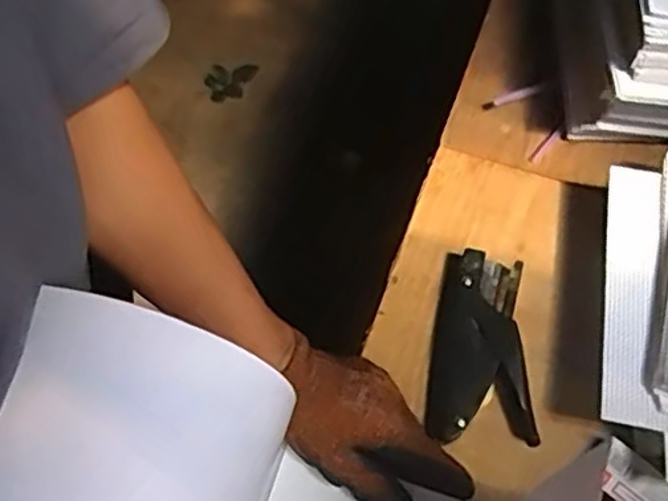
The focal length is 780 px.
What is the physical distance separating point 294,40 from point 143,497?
65.31 inches

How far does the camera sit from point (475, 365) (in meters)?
0.580

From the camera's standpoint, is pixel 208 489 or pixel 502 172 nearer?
pixel 208 489

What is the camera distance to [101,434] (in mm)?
373

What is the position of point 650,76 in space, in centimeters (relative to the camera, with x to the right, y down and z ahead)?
(24.7, -13.6, 60.8)

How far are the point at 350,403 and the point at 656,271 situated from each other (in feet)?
0.847

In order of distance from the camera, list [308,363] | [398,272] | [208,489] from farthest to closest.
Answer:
[398,272], [308,363], [208,489]

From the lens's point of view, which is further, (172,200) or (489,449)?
(489,449)

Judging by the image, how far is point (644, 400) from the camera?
533mm

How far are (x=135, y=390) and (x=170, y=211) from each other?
0.391ft

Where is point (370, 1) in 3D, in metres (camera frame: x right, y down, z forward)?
(0.101, -0.686, 2.153)

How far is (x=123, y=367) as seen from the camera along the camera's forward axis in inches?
15.07

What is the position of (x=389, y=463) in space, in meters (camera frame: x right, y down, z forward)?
(0.036, 0.140, 0.513)

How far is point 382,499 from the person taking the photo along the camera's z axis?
1.658ft

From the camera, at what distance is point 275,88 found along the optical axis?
182.7 centimetres

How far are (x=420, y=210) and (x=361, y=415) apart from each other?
0.241 metres

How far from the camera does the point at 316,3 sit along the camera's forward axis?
1.963 meters

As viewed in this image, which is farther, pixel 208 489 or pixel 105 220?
pixel 105 220

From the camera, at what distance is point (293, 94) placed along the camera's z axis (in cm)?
184.3

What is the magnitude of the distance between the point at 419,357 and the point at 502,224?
14.1cm

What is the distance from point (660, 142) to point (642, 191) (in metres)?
0.091

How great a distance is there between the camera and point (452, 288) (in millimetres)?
618

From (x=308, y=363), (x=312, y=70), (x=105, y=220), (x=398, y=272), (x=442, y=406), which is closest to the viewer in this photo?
(x=105, y=220)
